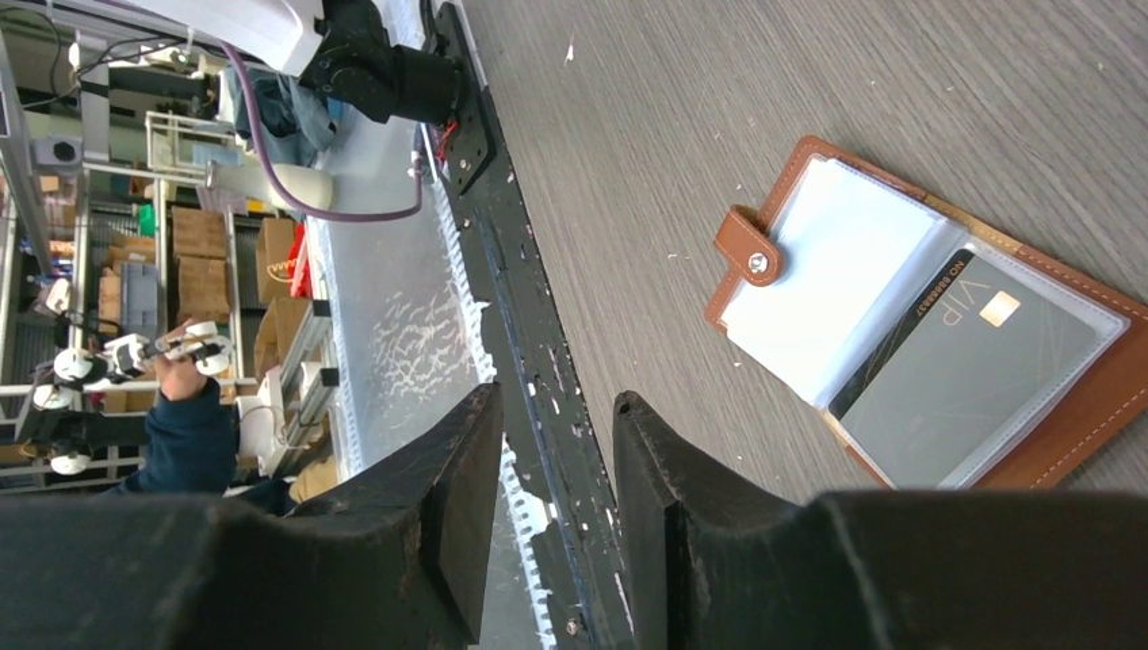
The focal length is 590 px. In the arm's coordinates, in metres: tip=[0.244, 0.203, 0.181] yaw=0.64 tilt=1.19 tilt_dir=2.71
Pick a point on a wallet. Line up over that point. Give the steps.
Wallet: pixel (1094, 396)
Going straight down, the gripper lands at: (846, 391)
Error right in the picture ≈ 0.082 m
Error up in the picture ≈ 0.000 m
Picture right, in the arm's axes = (cos(yaw), sin(yaw)) = (cos(0.64), sin(0.64)) = (0.802, 0.597)
Picture up, in the arm's axes = (-sin(yaw), cos(yaw)) = (-0.597, 0.802)
Move = error right × picture right + error up × picture up = 0.082 × (0.802, 0.597) + 0.000 × (-0.597, 0.802) = (0.066, 0.049) m
Goal = tip + move = (0.244, 0.203) + (0.066, 0.049) = (0.310, 0.252) m
Distance to move = √(0.066² + 0.049²) = 0.082 m
Lined up already (within 0.02 m)? 0.082 ≥ 0.02, so no
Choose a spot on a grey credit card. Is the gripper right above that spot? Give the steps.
Grey credit card: pixel (963, 373)
Going straight down, the gripper lands at: (846, 391)
Error right in the picture ≈ 0.046 m
Error up in the picture ≈ 0.007 m
Picture right, in the arm's axes = (cos(yaw), sin(yaw)) = (cos(0.64), sin(0.64)) = (0.802, 0.597)
Picture up, in the arm's axes = (-sin(yaw), cos(yaw)) = (-0.597, 0.802)
Move = error right × picture right + error up × picture up = 0.046 × (0.802, 0.597) + 0.007 × (-0.597, 0.802) = (0.033, 0.033) m
Goal = tip + move = (0.244, 0.203) + (0.033, 0.033) = (0.277, 0.236) m
Distance to move = √(0.033² + 0.033²) = 0.047 m
Lined up (within 0.02 m)? 0.047 ≥ 0.02, so no
